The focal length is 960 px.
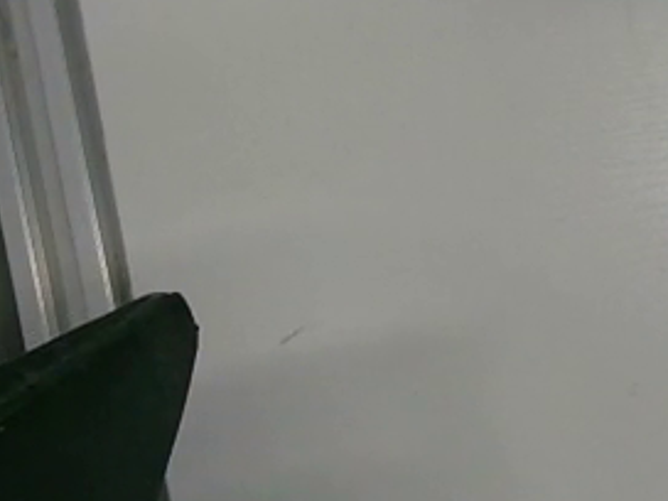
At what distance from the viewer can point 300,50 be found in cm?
32.9

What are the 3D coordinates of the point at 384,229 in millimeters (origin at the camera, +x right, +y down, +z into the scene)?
(18, -7, 325)

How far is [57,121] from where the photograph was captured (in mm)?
347

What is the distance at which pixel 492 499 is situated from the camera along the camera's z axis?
32.1 centimetres

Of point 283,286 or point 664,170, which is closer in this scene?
point 664,170

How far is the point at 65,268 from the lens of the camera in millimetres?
350

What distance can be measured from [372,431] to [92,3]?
173 millimetres

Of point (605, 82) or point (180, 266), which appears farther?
point (180, 266)

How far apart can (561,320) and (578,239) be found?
1.09 inches

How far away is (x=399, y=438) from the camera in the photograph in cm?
32.7

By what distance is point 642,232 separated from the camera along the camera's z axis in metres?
0.31

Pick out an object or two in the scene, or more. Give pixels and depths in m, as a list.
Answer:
- silver rail [15,52]: 0.351 m

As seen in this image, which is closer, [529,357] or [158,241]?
[529,357]

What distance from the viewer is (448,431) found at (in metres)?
0.32

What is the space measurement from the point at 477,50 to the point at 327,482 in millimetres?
154

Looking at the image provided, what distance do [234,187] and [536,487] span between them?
14.3 cm

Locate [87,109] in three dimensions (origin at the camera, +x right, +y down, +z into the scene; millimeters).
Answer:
(-83, -49, 346)

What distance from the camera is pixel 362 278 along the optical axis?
0.33m
